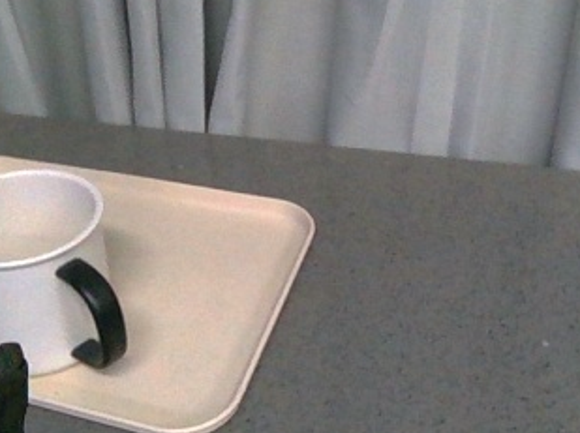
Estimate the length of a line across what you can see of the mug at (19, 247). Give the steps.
Actual span: about 12.1 cm
Endpoints: (6, 172), (41, 373)
Apparent span = sqrt((41 - 6)^2 + (373 - 172)^2) = 204 px
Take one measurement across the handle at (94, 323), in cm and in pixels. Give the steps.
Actual span: about 5.8 cm
Endpoints: (83, 261), (103, 366)
Apparent span = sqrt((103 - 83)^2 + (366 - 261)^2) = 107 px
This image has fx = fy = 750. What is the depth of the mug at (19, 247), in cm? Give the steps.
Distance from the camera = focal length * actual span / apparent span = 750 * 12.1 / 204 = 44.5 cm
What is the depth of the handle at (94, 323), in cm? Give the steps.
Distance from the camera = focal length * actual span / apparent span = 750 * 5.8 / 107 = 40.7 cm
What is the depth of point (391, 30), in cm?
58.1
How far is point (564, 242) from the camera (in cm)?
53.3
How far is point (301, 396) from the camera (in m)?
0.411
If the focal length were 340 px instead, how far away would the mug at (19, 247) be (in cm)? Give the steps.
Distance from the camera = focal length * actual span / apparent span = 340 * 12.1 / 204 = 20.2 cm
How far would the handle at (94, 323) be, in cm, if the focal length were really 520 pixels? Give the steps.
Distance from the camera = focal length * actual span / apparent span = 520 * 5.8 / 107 = 28.2 cm
